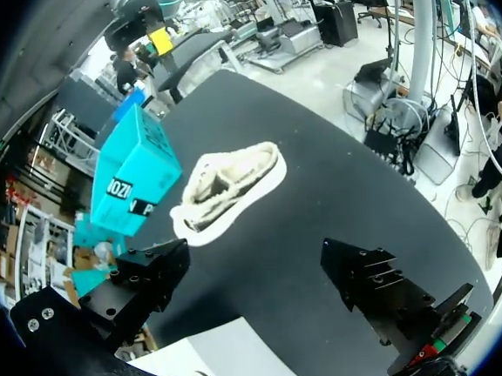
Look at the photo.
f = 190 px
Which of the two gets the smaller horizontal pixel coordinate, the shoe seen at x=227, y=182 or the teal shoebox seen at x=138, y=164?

The teal shoebox

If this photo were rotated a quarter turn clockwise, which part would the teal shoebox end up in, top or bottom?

Top

